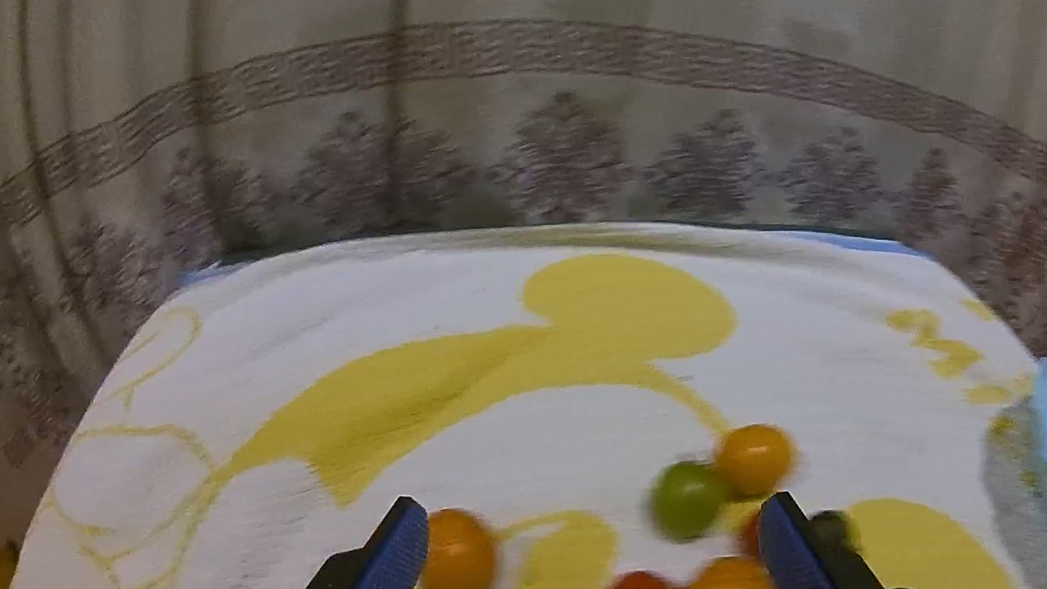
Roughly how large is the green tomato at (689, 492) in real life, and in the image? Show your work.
Physical size: about 3.6 cm
Edge pixels: (665, 532), (707, 465)
Apparent size = sqrt((707 - 665)^2 + (532 - 465)^2) = 79 px
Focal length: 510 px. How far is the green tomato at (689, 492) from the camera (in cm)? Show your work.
Distance = focal length * physical size / apparent size = 510 * 3.6 / 79 = 23.2 cm
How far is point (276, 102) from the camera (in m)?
0.346
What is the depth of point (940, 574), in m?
0.205
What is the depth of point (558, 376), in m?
0.299
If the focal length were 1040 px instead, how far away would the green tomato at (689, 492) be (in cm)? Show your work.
Distance = focal length * physical size / apparent size = 1040 * 3.6 / 79 = 47.4 cm
